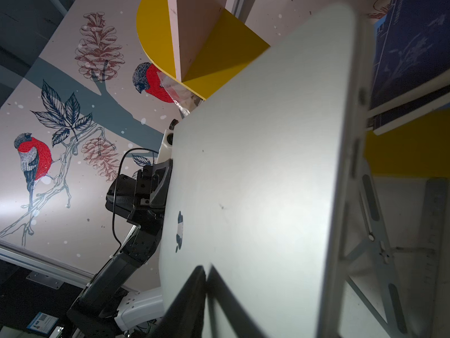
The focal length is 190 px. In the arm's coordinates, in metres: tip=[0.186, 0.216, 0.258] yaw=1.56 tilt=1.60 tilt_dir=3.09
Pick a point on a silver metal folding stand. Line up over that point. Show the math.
Silver metal folding stand: pixel (412, 322)
Where the gripper would land: (242, 275)
Gap right in the image ≈ -0.015 m (measured parallel to the ground, though from here the point appears right of the landing spot)
Gap up in the image ≈ 0.069 m (measured parallel to the ground, though from here the point appears below the landing spot)
Image right, in the arm's axes = (cos(yaw), sin(yaw)) = (cos(1.56), sin(1.56)) = (0.011, 1.000)
Image up, in the arm's axes = (-sin(yaw), cos(yaw)) = (-1.000, 0.011)
Move = gap right × image right + gap up × image up = -0.015 × (0.011, 1.000) + 0.069 × (-1.000, 0.011) = (-0.069, -0.014) m
Goal = tip + move = (0.186, 0.216) + (-0.069, -0.014) = (0.117, 0.202) m
Distance to move = √((-0.069)² + (-0.014)²) = 0.070 m
Lined up already (within 0.02 m)? 0.070 ≥ 0.02, so no
